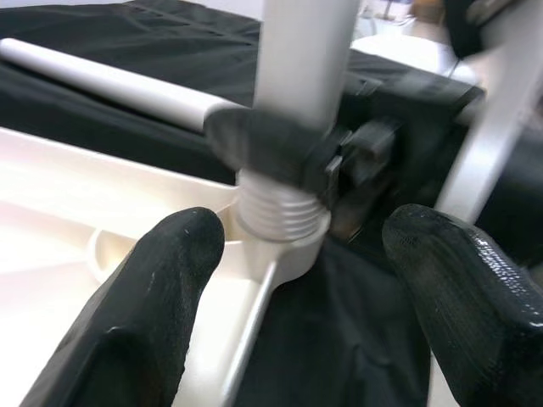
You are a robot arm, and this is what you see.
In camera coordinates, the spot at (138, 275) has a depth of 6.3 cm.
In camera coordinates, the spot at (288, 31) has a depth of 13.4 cm.
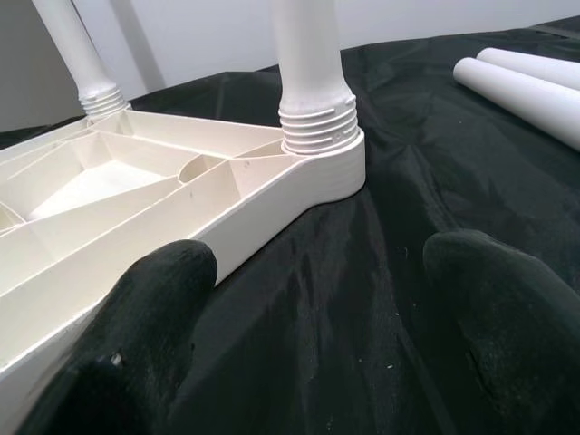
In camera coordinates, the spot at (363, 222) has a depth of 20.0 cm.
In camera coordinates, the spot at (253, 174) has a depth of 22.8 cm.
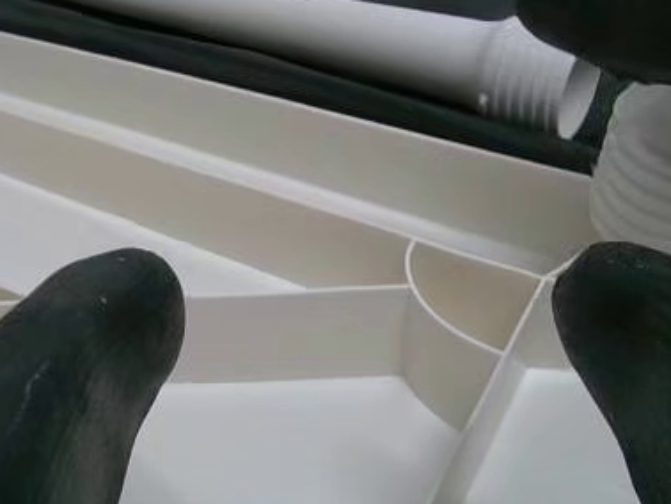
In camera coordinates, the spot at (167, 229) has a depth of 23.4 cm.
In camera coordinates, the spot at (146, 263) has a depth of 9.5 cm.
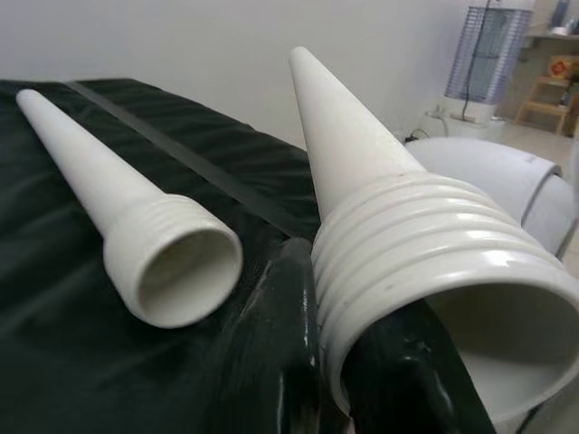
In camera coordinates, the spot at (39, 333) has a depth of 13.6 cm.
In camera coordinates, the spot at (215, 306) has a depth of 15.1 cm.
